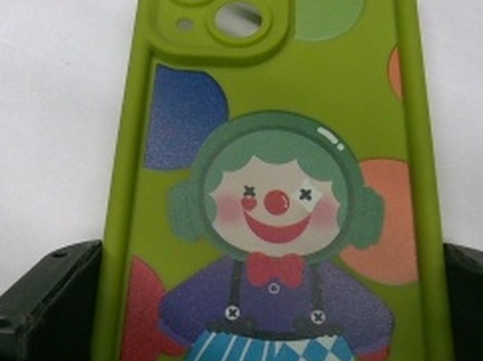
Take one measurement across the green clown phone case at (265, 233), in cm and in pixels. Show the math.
Real size ≈ 6.4 cm
Edge pixels: (106, 233), (440, 233)
Apparent size = 440 − 106 = 334 px
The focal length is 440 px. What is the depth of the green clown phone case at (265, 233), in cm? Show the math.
Distance from the camera = focal length × real size ÷ apparent size = 440 × 6.4 ÷ 334 = 8.4 cm
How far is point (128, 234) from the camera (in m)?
0.086
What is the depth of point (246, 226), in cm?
8.5
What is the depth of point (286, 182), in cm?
8.7
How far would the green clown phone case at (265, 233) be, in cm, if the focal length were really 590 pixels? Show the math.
Distance from the camera = focal length × real size ÷ apparent size = 590 × 6.4 ÷ 334 = 11.3 cm
